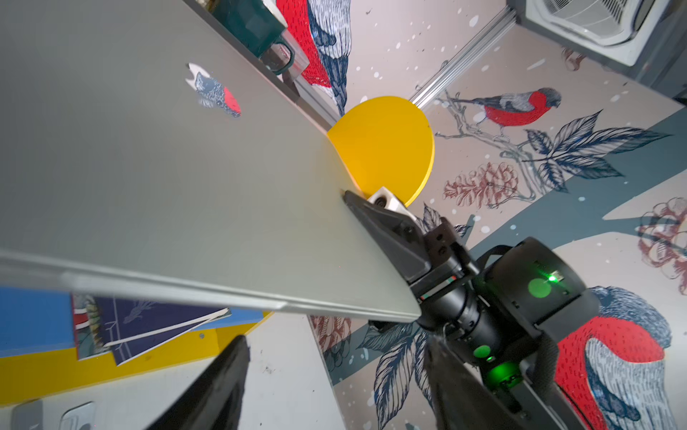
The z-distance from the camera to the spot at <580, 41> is 555 mm.
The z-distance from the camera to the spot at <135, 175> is 61 mm.
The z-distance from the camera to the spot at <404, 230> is 221 mm.
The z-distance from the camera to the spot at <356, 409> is 667 mm.
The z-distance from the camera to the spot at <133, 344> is 254 mm.
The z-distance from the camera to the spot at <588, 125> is 528 mm.
